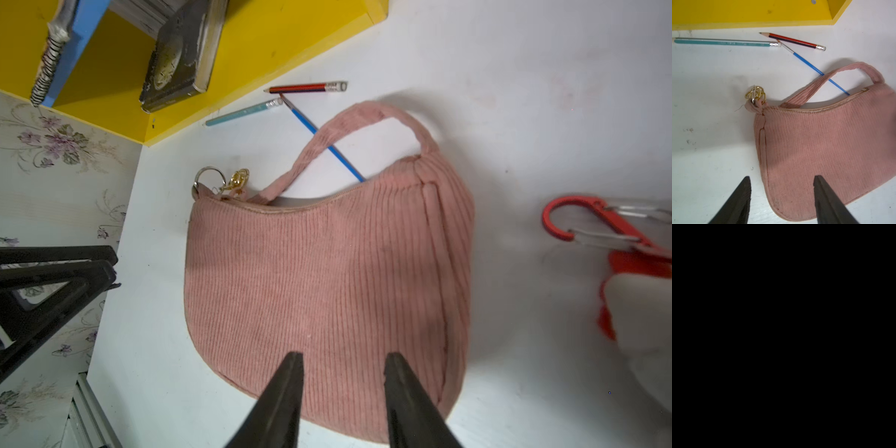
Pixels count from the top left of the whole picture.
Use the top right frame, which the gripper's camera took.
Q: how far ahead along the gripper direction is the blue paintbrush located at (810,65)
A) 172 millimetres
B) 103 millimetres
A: A
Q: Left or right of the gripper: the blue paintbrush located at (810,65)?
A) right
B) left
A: A
